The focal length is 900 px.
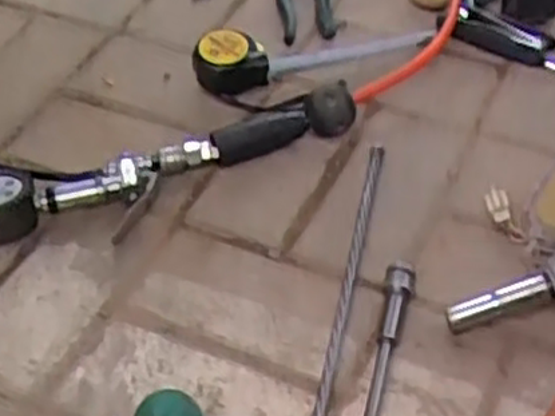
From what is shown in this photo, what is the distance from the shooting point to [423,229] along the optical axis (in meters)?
0.758

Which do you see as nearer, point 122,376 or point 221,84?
point 122,376

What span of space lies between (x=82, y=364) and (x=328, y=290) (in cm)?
19.5

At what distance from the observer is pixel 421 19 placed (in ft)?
2.974

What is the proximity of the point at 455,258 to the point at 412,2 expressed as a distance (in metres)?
0.319

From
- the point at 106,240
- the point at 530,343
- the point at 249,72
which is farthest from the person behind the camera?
the point at 249,72

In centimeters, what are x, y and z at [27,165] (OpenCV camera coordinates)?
(-23.0, -3.9, 83.8)

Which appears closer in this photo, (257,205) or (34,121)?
(257,205)

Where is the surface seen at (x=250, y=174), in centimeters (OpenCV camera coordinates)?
(-2.3, -2.9, 79.7)

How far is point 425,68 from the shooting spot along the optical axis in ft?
2.842

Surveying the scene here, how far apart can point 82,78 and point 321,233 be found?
0.323m

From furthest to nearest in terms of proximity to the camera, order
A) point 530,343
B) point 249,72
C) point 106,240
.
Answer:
point 249,72 > point 106,240 > point 530,343

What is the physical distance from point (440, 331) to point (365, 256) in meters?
0.089

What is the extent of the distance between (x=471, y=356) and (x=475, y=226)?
125 mm

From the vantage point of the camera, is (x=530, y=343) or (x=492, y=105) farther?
(x=492, y=105)

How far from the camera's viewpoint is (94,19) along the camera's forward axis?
3.165ft

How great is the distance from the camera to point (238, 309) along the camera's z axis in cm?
70.7

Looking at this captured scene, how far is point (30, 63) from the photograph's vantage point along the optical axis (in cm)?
94.6

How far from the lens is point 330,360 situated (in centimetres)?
67.1

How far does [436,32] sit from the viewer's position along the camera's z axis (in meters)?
0.882

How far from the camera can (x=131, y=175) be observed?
780 millimetres

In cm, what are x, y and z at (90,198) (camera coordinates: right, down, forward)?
(-15.9, -0.8, 77.4)

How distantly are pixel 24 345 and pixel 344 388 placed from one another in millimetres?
248
